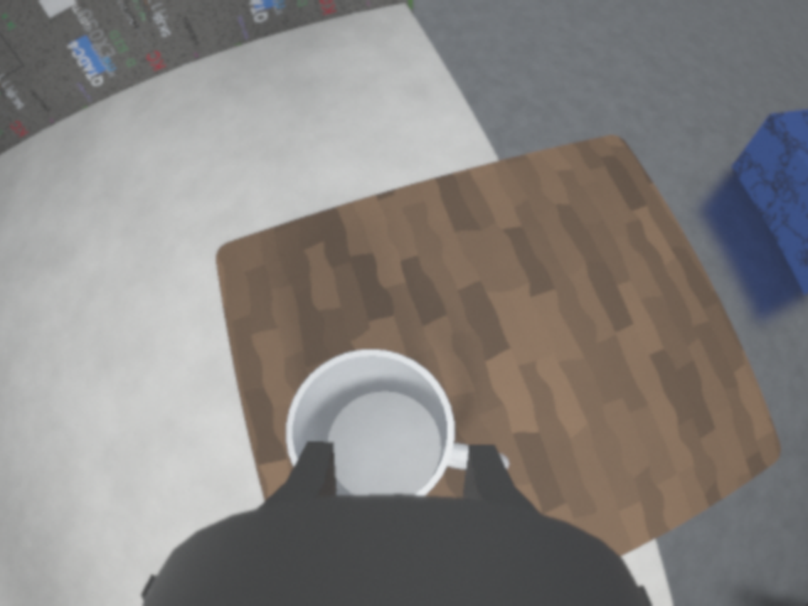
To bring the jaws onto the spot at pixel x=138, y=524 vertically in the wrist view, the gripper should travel 19 centimetres down.
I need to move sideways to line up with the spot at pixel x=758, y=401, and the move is 30 centimetres to the right.
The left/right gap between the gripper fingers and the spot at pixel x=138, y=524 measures 21 centimetres to the left.
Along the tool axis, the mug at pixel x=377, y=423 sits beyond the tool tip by 19 centimetres.
